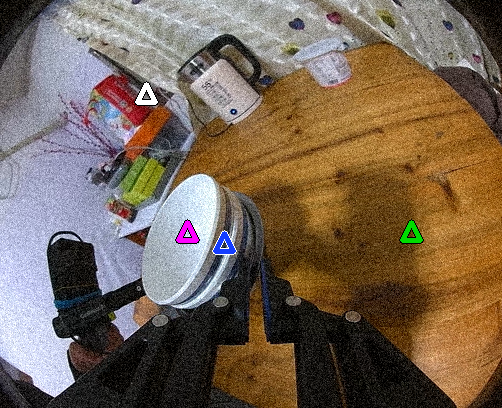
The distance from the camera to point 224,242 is 119 mm.
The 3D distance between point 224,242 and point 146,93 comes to 924 mm.
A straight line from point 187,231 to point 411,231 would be 217 mm long.
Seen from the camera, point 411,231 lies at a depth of 133 mm.
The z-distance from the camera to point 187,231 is 180 mm.
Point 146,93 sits 673 mm from the camera.
